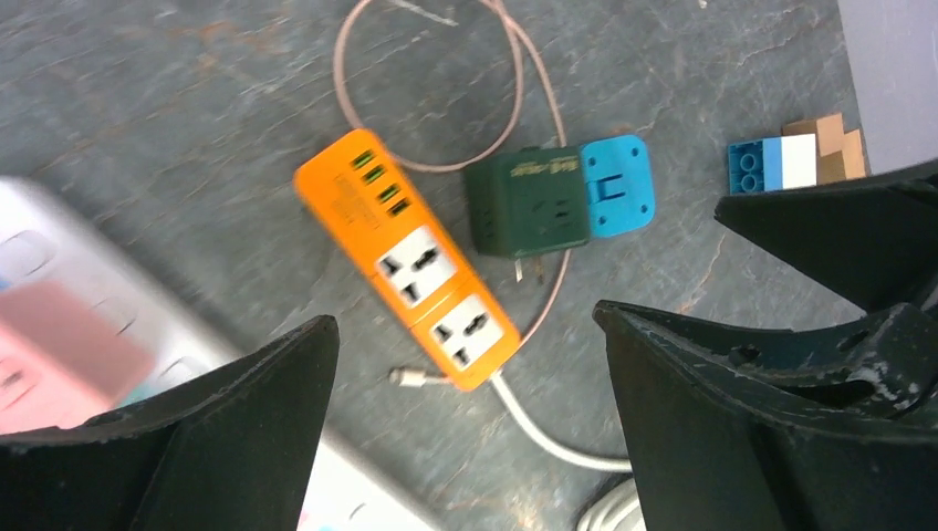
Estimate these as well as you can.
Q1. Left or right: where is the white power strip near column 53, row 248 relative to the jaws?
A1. left

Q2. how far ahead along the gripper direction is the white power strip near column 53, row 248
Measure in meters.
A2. roughly 0.059 meters

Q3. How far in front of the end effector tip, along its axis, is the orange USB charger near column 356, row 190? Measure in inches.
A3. roughly 4.3 inches

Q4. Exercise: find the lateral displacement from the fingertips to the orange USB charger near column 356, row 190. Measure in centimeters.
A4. left by 6.0 centimeters

